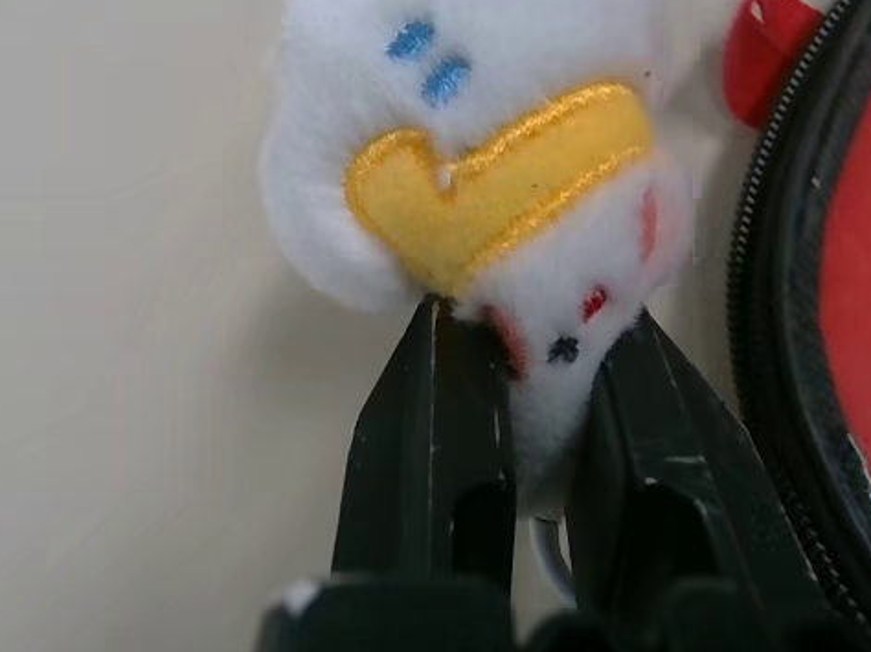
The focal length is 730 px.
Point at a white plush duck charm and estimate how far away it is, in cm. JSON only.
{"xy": [467, 164], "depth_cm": 7.6}
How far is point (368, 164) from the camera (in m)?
0.080
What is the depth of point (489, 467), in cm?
6.3
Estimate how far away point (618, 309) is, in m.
0.074
